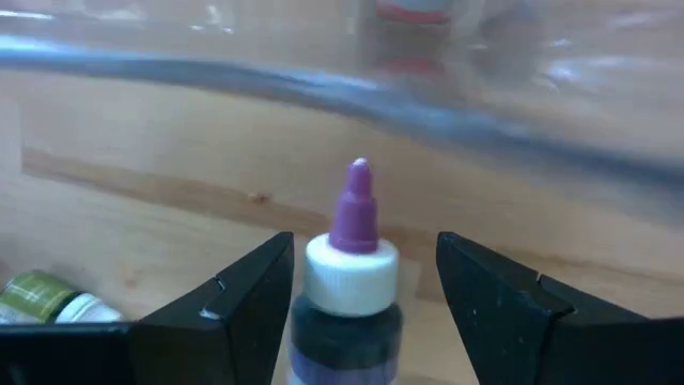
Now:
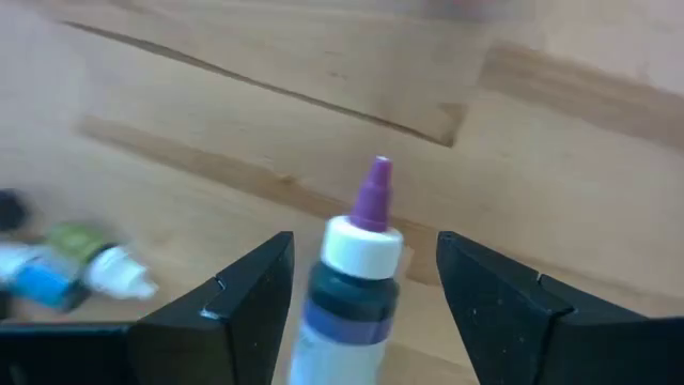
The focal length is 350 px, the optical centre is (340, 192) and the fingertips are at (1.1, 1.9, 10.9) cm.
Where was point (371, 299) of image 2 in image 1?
[368, 342]
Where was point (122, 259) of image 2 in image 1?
[91, 308]
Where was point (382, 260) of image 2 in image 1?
[376, 288]
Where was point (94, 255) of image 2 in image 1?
[59, 307]
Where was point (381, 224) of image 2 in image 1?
[370, 243]
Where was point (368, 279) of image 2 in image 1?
[361, 316]
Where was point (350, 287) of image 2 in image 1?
[340, 328]
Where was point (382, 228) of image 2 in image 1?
[373, 247]
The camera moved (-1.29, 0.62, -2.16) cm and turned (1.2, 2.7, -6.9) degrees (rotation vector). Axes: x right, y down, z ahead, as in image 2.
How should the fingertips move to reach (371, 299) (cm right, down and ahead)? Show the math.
In image 1: (368, 342)
Lens distortion: small
Without the rotation = (368, 342) rotated by (-1.2, -2.7, 6.9) degrees = (333, 352)
Disparity in y = 352 - 299 = 53 px
Pixels from centre = 352 - 192 = 160 px
Depth = (focal length * move down - pixels from centre * move ahead) / disparity = (350 * 0.62 - 160 * (-2.16)) / 53 = (217 - (-345.6)) / 53 = 562.6 / 53 = 10.6 cm
Right of the camera = (x - centre x) * depth / focal length = (371 - 340) * 10.6 / 350 = 0.9 cm
Down from the camera = (y - centre y) * depth / focal length = (299 - 192) * 10.6 / 350 = 3.2 cm
From the fingertips = (right, down, depth) - fingertips = (0.9, 3.2, 10.6) - (1.1, 1.9, 10.9) = (-0.2, 1.3, -0.3) cm
Is that point where the fingertips would close? maybe
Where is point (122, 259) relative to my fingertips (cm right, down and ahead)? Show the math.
In image 1: (91, 308)
Lens distortion: small
Without the rotation = (91, 308) rotated by (-1.2, -2.7, 6.9) degrees = (50, 287)
Disparity in x = 50 - 122 = -72 px
Pixels from centre = 50 - 340 = -290 px
Depth = (focal length * move right - pixels from centre * move ahead) / disparity = (350 * (-1.29) - (-290) * (-2.16)) / (-72) = (-451.5 - 626.4) / (-72) = -1077.9 / (-72) = 15.0 cm
Right of the camera ~ -9.5 cm
Down from the camera ~ 2.9 cm
From the fingertips = (right, down, depth) - fingertips = (-9.5, 2.9, 15.0) - (1.1, 1.9, 10.9) = (-10.6, 1.0, 4.1) cm
Is that point where the fingertips would close? no
